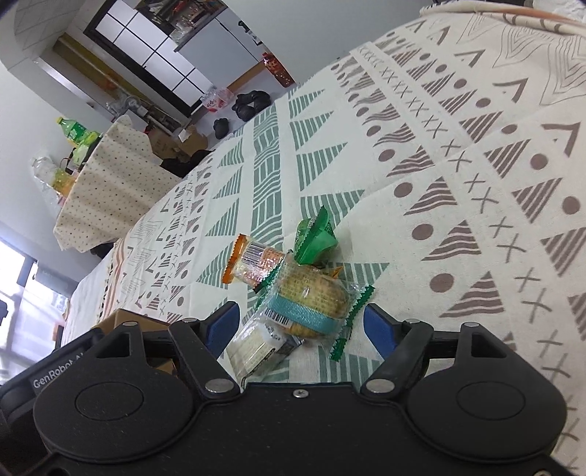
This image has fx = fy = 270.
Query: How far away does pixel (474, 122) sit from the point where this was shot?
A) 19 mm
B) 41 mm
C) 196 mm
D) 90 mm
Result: C)
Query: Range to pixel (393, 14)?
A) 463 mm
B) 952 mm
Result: B)
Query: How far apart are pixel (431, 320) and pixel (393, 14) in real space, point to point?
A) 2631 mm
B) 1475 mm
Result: B)
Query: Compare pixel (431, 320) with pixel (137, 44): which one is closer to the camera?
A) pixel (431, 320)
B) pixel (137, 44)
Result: A)
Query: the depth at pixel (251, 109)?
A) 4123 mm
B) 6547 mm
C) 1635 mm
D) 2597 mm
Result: C)
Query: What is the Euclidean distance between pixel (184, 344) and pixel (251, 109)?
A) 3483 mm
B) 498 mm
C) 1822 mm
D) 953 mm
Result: C)
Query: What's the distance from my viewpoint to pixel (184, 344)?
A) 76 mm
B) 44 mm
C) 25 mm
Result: A)
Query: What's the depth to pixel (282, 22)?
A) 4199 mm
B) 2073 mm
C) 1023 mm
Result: C)
